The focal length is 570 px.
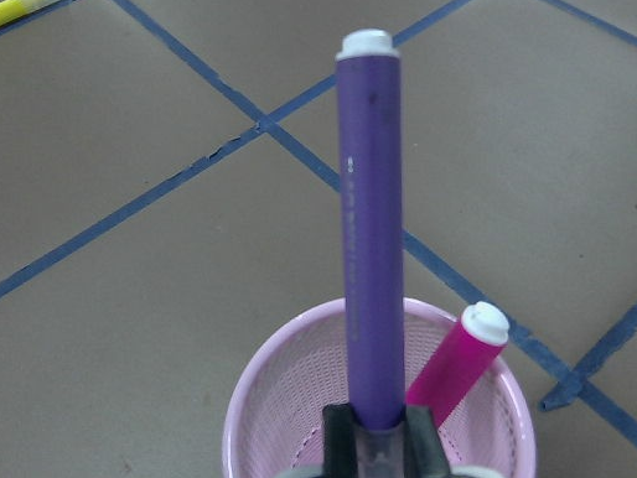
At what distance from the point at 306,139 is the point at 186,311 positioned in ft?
0.448

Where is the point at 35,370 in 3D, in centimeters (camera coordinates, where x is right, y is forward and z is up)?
(-14.4, 29.7, -6.7)

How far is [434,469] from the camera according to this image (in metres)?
0.123

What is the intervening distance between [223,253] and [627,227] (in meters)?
0.226

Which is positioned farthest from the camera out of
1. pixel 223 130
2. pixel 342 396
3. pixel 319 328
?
pixel 223 130

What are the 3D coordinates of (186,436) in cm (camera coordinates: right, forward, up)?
(-6.2, 27.1, -9.2)

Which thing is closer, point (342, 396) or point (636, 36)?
point (342, 396)

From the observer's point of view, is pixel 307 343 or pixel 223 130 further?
pixel 223 130

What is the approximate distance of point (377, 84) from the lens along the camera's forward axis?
13.1cm

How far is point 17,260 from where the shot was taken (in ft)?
1.108

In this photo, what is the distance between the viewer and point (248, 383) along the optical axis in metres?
0.181

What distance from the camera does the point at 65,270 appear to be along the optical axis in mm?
331

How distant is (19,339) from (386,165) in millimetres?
255

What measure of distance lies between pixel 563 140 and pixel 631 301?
0.371ft

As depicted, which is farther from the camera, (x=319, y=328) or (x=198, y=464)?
(x=198, y=464)

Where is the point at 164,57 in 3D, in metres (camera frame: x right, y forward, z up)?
(-0.116, 0.433, 0.137)

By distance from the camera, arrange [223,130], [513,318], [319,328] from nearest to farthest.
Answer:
[319,328] → [513,318] → [223,130]

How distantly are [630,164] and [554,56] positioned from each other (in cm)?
10.4

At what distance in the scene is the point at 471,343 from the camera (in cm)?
16.3

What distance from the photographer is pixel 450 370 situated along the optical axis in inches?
6.68

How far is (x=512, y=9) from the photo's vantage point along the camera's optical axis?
1.405 feet

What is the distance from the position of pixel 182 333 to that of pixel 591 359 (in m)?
0.204

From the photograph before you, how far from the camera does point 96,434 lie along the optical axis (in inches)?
10.85
